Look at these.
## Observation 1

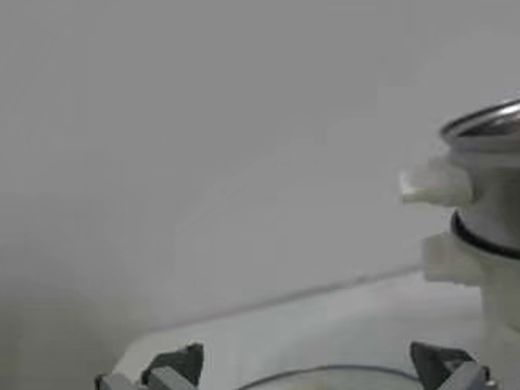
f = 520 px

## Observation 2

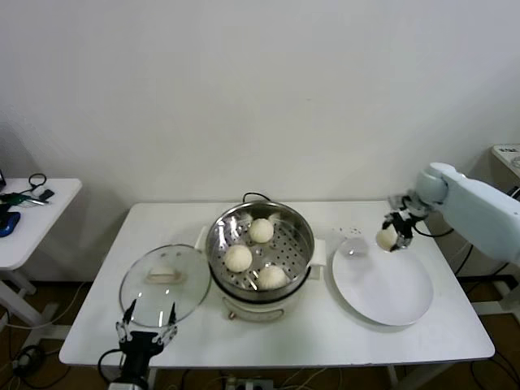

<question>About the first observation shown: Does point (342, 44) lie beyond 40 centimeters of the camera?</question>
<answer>Yes</answer>
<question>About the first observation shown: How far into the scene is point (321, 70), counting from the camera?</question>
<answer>68.6 centimeters</answer>
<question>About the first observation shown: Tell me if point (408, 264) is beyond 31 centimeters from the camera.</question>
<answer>Yes</answer>
